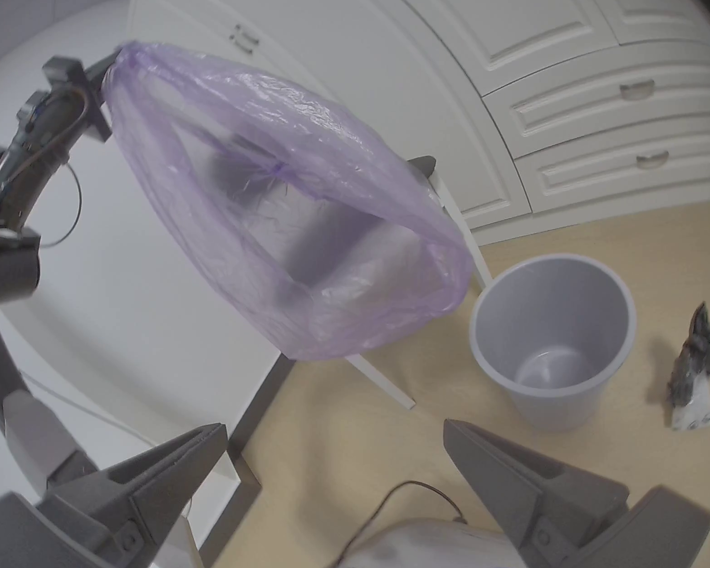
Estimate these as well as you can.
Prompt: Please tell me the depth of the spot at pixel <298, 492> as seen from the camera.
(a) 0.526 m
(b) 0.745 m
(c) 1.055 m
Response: a

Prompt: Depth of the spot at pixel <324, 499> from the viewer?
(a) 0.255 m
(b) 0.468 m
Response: b

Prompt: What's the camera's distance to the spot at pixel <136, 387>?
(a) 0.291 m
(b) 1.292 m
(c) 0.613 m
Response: c

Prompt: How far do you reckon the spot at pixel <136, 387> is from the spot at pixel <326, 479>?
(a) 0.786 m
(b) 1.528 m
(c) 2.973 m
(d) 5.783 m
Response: a

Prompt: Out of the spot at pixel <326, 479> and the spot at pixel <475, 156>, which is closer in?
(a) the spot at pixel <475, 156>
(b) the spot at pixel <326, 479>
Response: b

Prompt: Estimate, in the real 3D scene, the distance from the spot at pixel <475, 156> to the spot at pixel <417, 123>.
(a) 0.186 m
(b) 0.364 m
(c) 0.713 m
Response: a

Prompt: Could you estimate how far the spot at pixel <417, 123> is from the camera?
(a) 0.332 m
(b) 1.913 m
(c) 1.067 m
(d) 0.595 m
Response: d

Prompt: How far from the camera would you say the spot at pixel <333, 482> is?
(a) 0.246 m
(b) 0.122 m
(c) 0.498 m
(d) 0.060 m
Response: c

